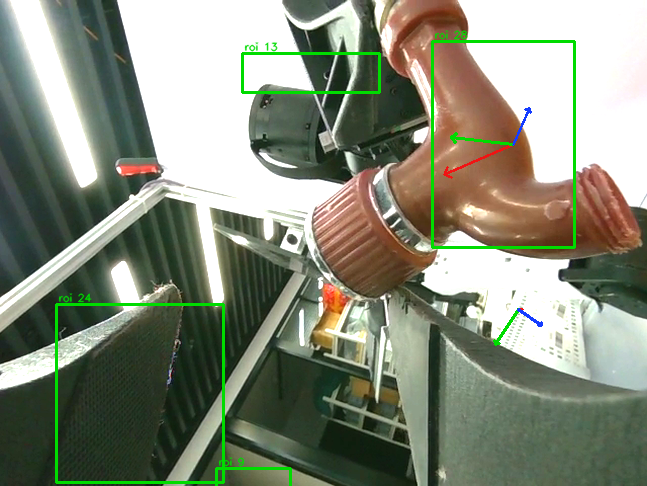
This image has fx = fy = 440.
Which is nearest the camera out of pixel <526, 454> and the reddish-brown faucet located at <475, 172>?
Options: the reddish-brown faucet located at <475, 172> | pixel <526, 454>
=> pixel <526, 454>
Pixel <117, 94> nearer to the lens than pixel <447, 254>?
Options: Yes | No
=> No
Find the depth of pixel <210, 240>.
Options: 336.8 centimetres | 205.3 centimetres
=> 336.8 centimetres
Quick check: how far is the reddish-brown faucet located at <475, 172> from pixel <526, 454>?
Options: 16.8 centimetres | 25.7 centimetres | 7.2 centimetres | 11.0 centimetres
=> 7.2 centimetres
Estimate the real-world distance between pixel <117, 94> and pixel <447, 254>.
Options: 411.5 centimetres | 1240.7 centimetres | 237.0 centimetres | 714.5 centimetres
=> 237.0 centimetres
